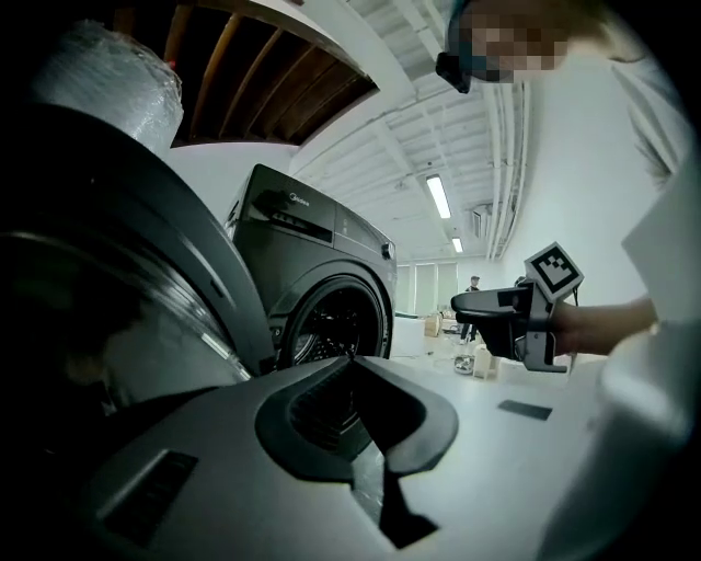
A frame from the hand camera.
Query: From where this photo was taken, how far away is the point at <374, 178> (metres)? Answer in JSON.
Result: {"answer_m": 2.487}
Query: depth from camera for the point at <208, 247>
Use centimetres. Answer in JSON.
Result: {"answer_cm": 12.5}
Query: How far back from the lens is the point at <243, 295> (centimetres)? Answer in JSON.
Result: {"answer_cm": 16.4}
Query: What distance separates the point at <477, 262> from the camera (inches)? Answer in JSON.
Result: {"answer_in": 173.4}
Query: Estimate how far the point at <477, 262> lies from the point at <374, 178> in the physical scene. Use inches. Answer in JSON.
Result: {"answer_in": 167.7}
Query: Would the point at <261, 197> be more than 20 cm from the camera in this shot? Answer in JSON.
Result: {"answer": true}
